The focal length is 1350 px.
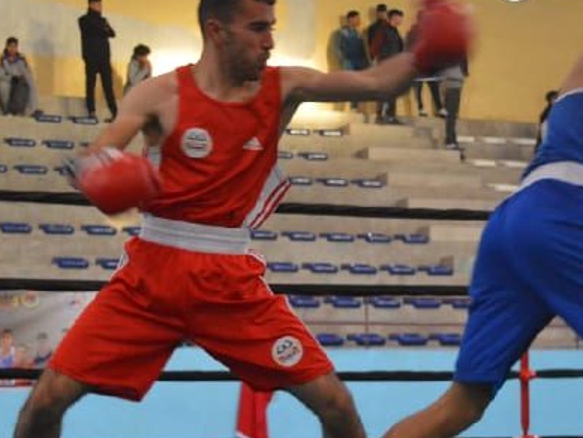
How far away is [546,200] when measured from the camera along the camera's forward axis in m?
2.70

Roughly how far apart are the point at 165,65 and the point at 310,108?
1.70 m

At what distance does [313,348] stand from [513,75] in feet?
46.5

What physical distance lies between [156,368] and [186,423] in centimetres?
636

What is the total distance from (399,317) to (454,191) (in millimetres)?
2588

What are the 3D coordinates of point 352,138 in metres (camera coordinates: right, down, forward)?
(0.66, -0.86, 14.53)

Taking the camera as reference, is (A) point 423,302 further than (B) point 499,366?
Yes

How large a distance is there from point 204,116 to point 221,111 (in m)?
0.04

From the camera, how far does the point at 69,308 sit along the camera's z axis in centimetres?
914

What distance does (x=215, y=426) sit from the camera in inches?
361

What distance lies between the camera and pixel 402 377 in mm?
4047

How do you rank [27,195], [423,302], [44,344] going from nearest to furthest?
[27,195]
[44,344]
[423,302]

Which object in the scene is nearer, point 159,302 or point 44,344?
point 159,302

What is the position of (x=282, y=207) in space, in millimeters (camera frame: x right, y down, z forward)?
(-24, -31, 3686)

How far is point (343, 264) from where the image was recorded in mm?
11895

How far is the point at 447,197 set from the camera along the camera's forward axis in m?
13.4

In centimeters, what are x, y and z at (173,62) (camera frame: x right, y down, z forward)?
(-133, -176, 1527)

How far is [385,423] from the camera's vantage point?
9473 mm

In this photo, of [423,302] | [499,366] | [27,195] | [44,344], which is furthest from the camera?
[423,302]

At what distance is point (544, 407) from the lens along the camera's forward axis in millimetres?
9873

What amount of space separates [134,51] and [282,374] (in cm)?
1194

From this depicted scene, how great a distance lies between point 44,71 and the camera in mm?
14872

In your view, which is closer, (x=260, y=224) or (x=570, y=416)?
(x=260, y=224)
